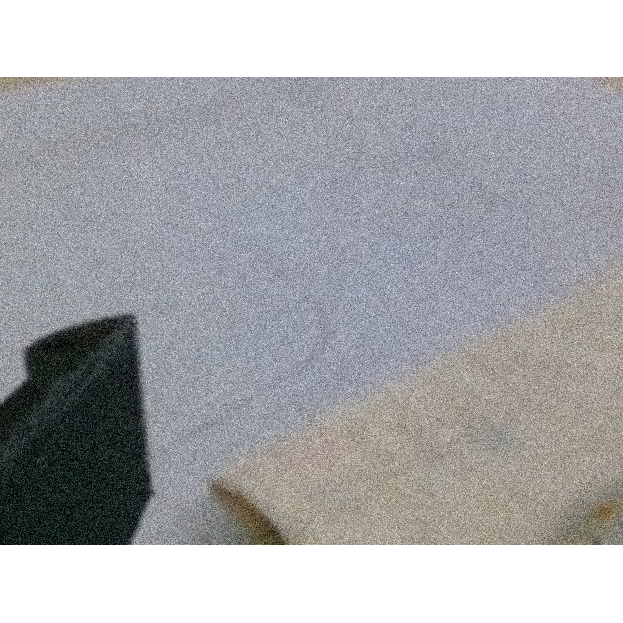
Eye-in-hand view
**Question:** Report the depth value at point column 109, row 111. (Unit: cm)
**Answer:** 38.8 cm

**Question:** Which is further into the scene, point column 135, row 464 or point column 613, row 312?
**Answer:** Point column 613, row 312

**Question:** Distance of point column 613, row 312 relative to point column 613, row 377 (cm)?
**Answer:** 3.9 cm

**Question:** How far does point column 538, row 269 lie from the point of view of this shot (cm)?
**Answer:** 33.0 cm

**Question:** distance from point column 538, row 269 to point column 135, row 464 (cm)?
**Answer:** 26.4 cm

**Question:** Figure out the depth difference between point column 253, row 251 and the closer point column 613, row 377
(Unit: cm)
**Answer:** 6.4 cm

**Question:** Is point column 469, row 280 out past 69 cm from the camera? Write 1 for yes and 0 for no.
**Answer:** 0

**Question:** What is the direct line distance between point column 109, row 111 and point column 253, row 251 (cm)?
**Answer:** 12.9 cm

